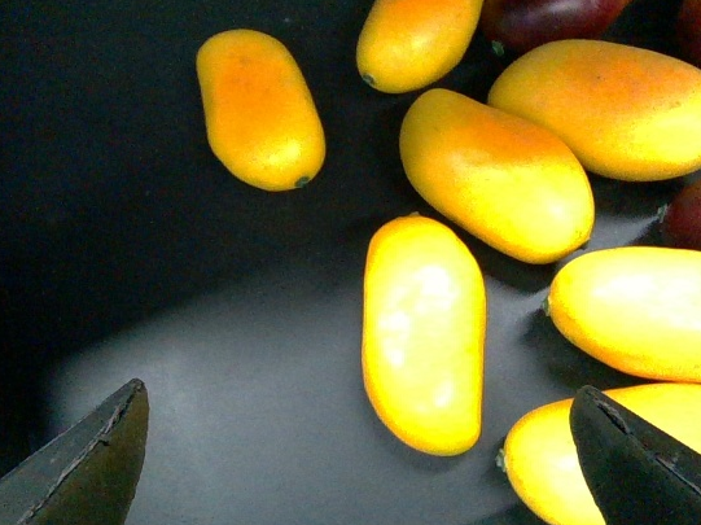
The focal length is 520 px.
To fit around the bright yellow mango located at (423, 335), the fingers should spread 6 centimetres.
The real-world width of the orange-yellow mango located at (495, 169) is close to 7 centimetres.
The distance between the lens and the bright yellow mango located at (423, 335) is 24 centimetres.
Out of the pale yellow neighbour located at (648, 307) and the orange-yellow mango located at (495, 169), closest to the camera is the pale yellow neighbour.
